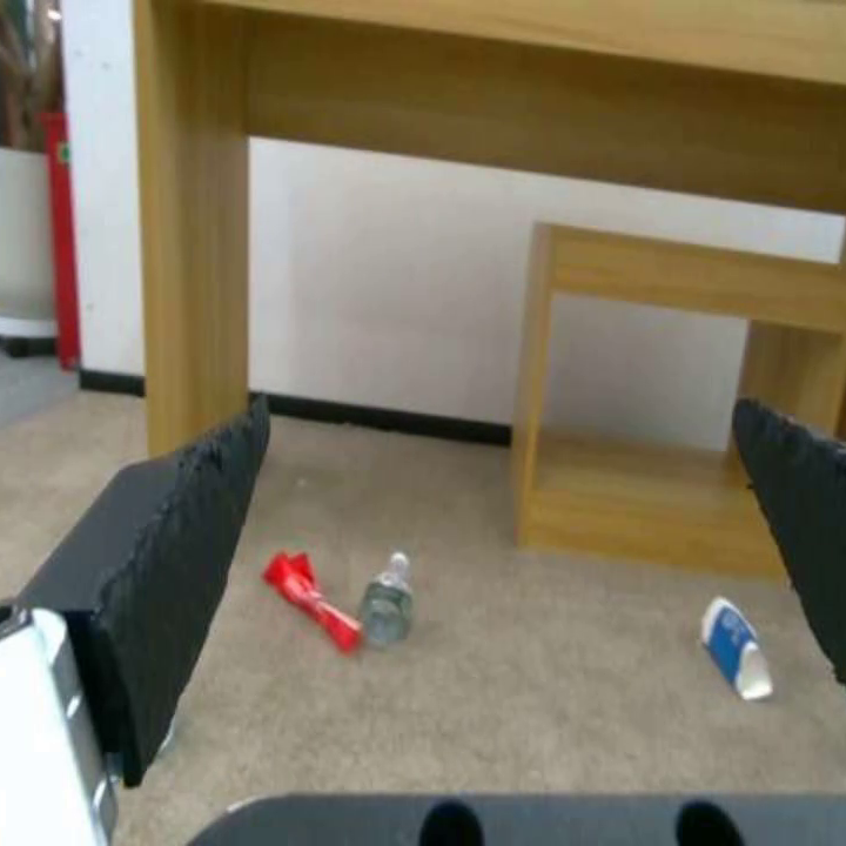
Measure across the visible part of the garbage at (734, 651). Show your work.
Actual size: about 6.8 cm
Edge pixels: (716, 663), (756, 637)
Apparent size = sqrt((756 - 716)^2 + (663 - 637)^2) = 48 px
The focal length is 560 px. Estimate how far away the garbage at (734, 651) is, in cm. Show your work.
Distance from the camera = focal length * actual size / apparent size = 560 * 6.8 / 48 = 79.3 cm
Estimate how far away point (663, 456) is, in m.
1.382
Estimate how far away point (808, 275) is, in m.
1.017
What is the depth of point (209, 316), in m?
1.094
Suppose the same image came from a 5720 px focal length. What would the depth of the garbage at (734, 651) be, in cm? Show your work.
Distance from the camera = focal length * actual size / apparent size = 5720 * 6.8 / 48 = 810.3 cm
